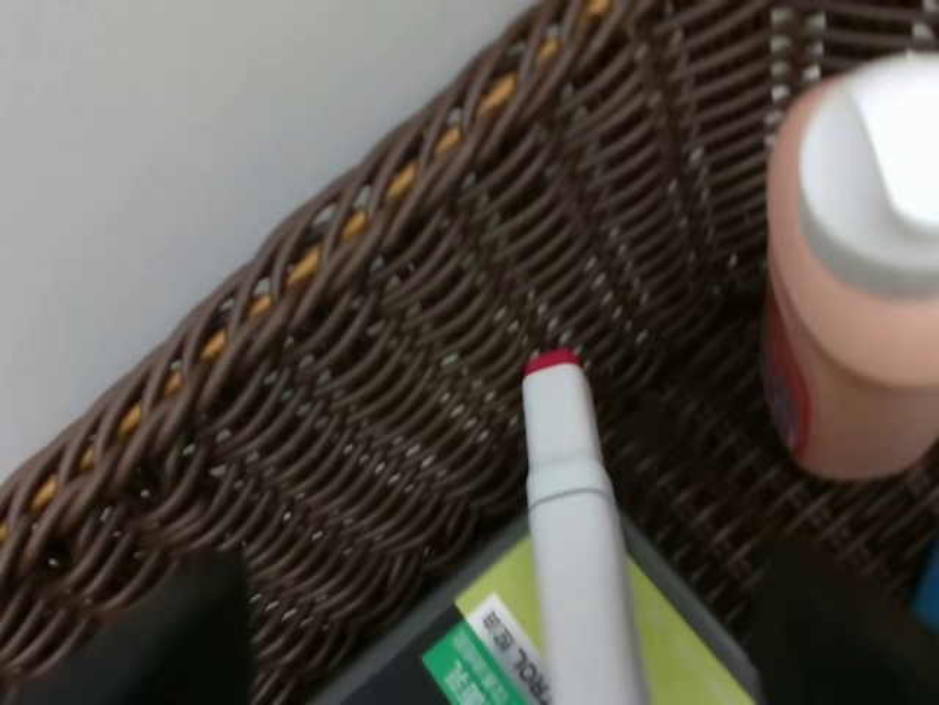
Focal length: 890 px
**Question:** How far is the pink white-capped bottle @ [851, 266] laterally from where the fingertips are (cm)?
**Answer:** 4 cm right

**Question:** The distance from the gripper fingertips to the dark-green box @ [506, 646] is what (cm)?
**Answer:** 6 cm

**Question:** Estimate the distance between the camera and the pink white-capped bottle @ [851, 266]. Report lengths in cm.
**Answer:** 11 cm

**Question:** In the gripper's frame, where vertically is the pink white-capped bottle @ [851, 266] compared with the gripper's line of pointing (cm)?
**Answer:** 4 cm up

